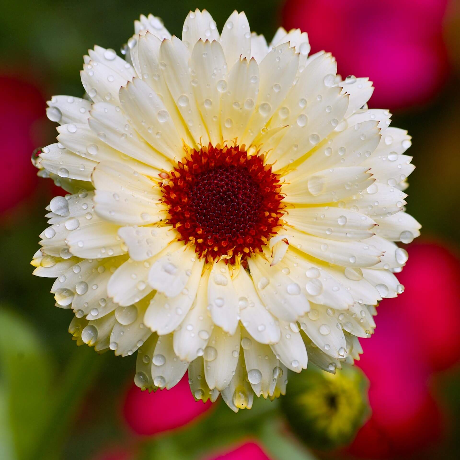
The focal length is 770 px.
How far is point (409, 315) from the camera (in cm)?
20.8
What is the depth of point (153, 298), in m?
0.121
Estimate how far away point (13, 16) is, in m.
0.212
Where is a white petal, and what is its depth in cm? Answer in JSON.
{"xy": [160, 90], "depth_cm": 12.8}
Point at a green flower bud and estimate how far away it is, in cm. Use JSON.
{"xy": [327, 406], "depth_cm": 15.1}
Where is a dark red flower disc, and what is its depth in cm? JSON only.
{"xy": [223, 202], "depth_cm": 14.2}
